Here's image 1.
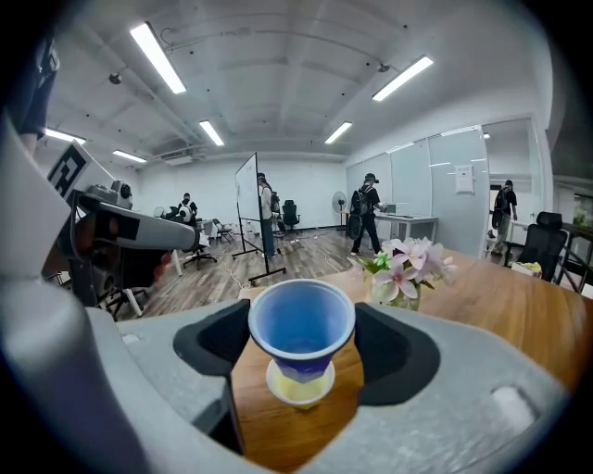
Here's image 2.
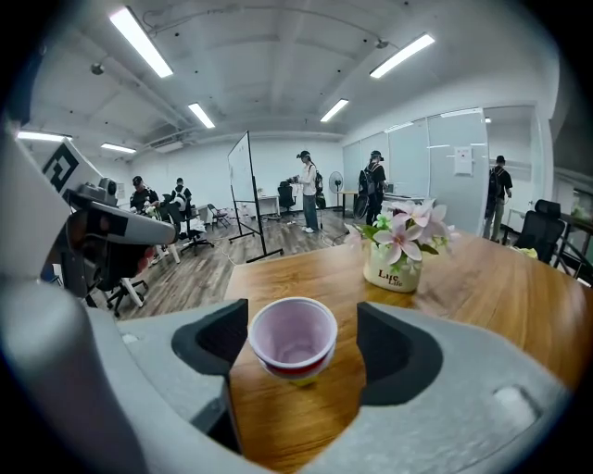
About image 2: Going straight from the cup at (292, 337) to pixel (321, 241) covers 8 ft.
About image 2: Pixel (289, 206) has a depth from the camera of 15 ft.
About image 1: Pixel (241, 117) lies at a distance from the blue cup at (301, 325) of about 16 ft.
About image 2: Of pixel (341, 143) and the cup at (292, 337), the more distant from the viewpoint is pixel (341, 143).
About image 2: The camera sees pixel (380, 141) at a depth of 10 ft.
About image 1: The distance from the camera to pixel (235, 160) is 14 ft.
